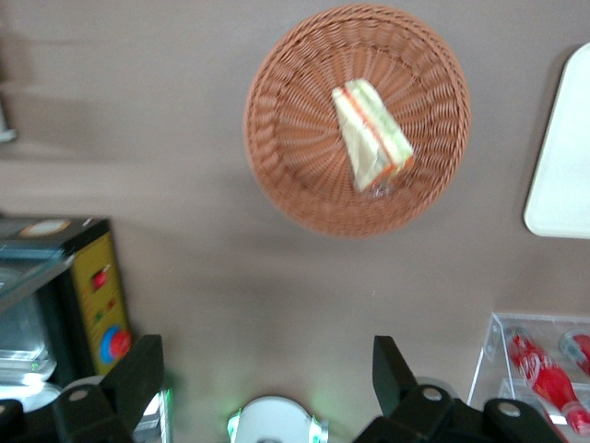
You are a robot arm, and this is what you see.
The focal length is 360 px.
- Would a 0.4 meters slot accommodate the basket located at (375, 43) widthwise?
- yes
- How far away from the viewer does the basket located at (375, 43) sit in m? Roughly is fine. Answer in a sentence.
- Relative to the camera, the basket located at (375, 43) sits at a depth of 0.47 meters.
